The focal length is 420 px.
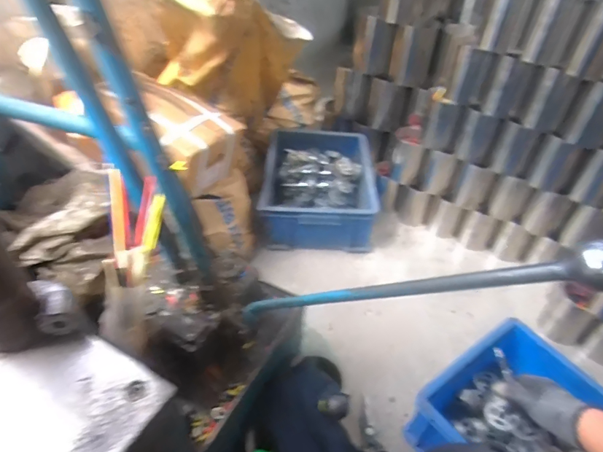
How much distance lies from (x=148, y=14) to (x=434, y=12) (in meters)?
0.760

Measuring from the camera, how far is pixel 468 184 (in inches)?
42.05

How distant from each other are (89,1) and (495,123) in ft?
2.846

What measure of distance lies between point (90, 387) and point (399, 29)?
1.063m

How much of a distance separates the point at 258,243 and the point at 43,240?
0.570m

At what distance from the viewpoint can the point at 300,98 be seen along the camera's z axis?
1.354 meters

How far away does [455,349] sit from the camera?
939mm

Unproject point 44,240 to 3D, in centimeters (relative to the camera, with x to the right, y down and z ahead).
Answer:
(-35.9, 2.0, 59.1)

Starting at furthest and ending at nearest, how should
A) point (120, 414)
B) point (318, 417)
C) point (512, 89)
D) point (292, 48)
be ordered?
point (292, 48) → point (512, 89) → point (318, 417) → point (120, 414)

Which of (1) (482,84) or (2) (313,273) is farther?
(2) (313,273)

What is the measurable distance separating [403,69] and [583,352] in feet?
2.730

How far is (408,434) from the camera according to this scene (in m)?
0.801

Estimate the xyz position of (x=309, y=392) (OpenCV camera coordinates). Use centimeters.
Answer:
(1.2, 25.7, 65.2)

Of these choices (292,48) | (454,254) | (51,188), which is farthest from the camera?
(454,254)

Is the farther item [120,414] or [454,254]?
[454,254]

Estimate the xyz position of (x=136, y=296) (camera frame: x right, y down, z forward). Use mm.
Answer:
(-194, 83, 498)

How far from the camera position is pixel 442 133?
103.0 centimetres

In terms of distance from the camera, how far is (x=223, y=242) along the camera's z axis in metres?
0.998

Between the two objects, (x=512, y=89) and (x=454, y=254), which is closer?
(x=512, y=89)

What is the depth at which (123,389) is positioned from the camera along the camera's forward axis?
0.400 m

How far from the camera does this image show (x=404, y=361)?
89.9cm

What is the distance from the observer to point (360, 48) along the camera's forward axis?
121.3 centimetres

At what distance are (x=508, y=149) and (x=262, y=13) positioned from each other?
0.621 meters
